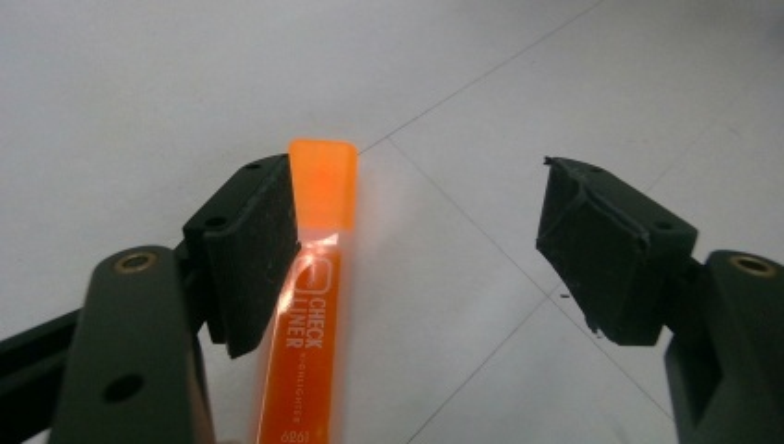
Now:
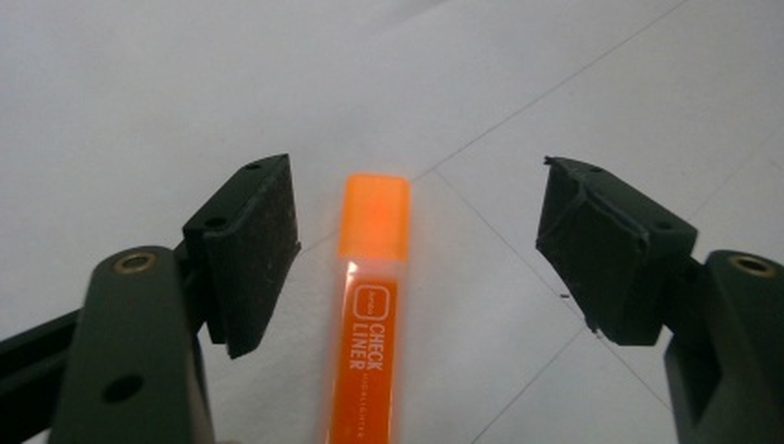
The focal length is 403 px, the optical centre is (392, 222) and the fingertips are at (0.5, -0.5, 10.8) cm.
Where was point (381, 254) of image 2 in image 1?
[324, 224]
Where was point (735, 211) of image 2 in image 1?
[696, 180]
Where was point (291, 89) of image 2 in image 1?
[233, 55]
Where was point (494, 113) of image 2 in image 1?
[452, 82]
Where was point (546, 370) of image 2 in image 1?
[505, 345]
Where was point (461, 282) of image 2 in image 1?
[415, 254]
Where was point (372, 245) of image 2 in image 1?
[314, 215]
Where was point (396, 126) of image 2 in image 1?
[347, 94]
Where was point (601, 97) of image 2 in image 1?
[563, 65]
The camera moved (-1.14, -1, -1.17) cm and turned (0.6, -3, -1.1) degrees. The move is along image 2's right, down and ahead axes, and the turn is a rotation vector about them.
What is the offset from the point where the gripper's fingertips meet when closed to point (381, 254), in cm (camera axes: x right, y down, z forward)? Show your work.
Match in image 1: (324, 224)
Lens distortion: small
With the camera's turn undone = (324, 224) rotated by (-0.6, 3, 1.1) degrees = (345, 227)
Parallax in x = 345 − 381 = -36 px
Pixels from centre = 345 − 392 = -47 px
Depth = (focal length × move right − pixels from centre × move ahead) / parallax = (403 × (-1.14) − (-47) × (-1.17)) / (-36) = (-459.42 − 54.99) / (-36) = -514.41 / (-36) = 14.3 cm
Right of the camera = (x − centre x) × depth / focal length = (381 − 392) × 14.3 / 403 = -0.4 cm
Down from the camera = (y − centre y) × depth / focal length = (254 − 222) × 14.3 / 403 = 1.1 cm
Offset = (right, down, depth) − fingertips = (-0.4, 1.1, 14.3) − (0.5, -0.5, 10.8) = (-0.9, 1.6, 3.5) cm
Between the fingers? no
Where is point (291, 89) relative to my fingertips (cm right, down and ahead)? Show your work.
Match in image 1: (233, 55)
Lens distortion: small
With the camera's turn undone = (233, 55) rotated by (-0.6, 3, 1.1) degrees = (261, 60)
Parallax in x = 261 − 291 = -30 px
Pixels from centre = 261 − 392 = -131 px
Depth = (focal length × move right − pixels from centre × move ahead) / parallax = (403 × (-1.14) − (-131) × (-1.17)) / (-30) = (-459.42 − 153.27) / (-30) = -612.69 / (-30) = 20.4 cm
Right of the camera = (x − centre x) × depth / focal length = (291 − 392) × 20.4 / 403 = -5.1 cm
Down from the camera = (y − centre y) × depth / focal length = (89 − 222) × 20.4 / 403 = -6.7 cm
Offset = (right, down, depth) − fingertips = (-5.1, -6.7, 20.4) − (0.5, -0.5, 10.8) = (-5.6, -6.2, 9.6) cm
Between the fingers? no
